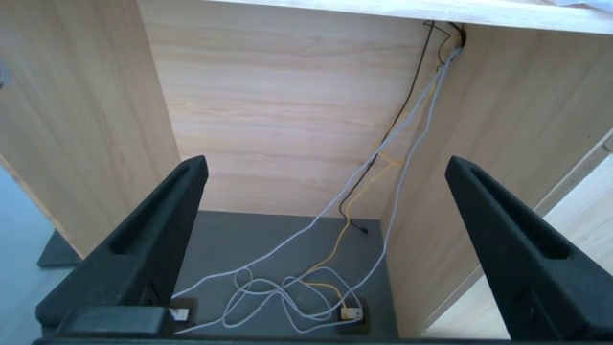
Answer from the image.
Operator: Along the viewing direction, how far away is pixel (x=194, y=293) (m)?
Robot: Roughly 1.090m from the viewpoint.
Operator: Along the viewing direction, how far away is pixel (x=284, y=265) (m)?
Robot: Roughly 1.162m from the viewpoint.
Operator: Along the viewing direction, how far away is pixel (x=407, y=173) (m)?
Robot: Roughly 1.040m from the viewpoint.
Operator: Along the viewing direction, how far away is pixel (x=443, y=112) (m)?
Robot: Roughly 0.823m from the viewpoint.
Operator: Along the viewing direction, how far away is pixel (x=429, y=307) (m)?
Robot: Roughly 0.861m from the viewpoint.
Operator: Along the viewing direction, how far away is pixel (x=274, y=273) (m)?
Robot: Roughly 1.144m from the viewpoint.
